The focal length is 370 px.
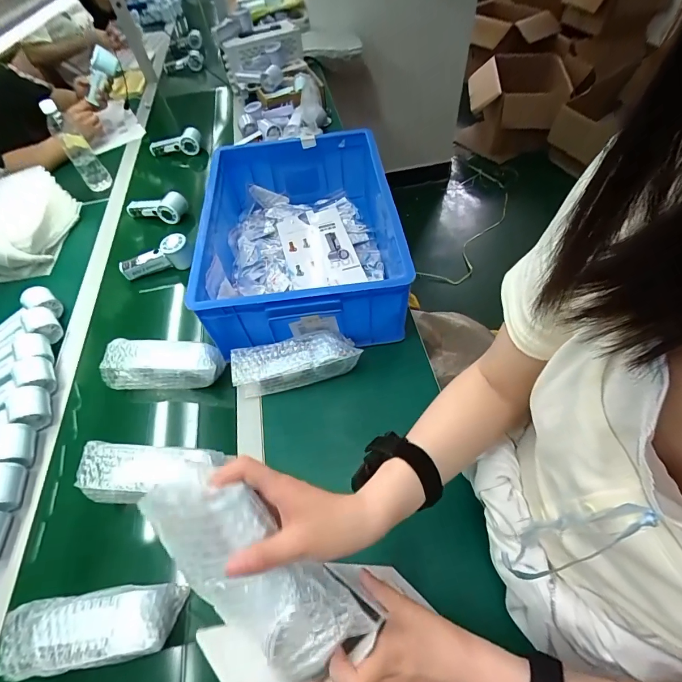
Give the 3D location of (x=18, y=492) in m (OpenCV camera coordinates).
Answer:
(-0.476, 0.224, 0.552)

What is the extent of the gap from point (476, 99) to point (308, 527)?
2.460 metres

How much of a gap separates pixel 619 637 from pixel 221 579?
31.7 centimetres

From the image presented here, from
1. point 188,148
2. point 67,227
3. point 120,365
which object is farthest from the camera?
point 188,148

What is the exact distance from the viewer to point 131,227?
114.2 cm

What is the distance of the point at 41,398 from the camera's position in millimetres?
630

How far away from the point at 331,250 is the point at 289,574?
59.4 cm

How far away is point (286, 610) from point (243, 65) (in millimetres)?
1404

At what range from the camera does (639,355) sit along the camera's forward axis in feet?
0.611

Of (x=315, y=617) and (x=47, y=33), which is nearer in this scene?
(x=315, y=617)

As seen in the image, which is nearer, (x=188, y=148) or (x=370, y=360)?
(x=370, y=360)

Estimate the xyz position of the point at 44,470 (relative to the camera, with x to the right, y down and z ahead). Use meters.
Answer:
(-0.484, 0.211, 0.611)

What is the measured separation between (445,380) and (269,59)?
1.068 m

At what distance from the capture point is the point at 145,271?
82.4 centimetres

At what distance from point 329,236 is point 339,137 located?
0.217m

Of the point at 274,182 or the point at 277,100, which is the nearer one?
the point at 274,182

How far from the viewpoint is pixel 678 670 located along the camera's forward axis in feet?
0.928

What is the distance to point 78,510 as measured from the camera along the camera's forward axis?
2.056ft

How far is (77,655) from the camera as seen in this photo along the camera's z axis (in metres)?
0.409

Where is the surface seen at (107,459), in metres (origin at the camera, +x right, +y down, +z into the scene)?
(-0.329, 0.168, 0.529)

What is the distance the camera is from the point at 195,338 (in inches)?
28.90

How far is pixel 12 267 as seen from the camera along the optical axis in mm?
836

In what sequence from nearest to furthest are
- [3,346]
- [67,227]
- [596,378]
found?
[596,378] → [3,346] → [67,227]
